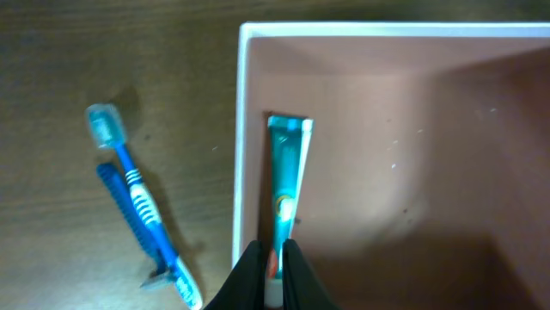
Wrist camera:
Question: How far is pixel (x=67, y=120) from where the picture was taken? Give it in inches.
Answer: Around 9.5 inches.

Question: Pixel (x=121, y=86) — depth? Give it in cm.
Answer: Its depth is about 23.8 centimetres.

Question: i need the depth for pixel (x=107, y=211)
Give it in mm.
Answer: Pixel (x=107, y=211) sits about 241 millimetres away.

